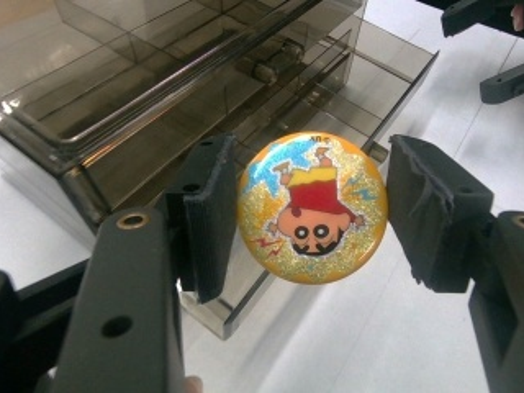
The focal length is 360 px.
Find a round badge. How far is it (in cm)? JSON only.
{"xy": [313, 194], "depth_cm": 9.4}
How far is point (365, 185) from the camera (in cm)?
9.6
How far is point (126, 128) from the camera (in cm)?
12.5
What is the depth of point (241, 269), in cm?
20.5
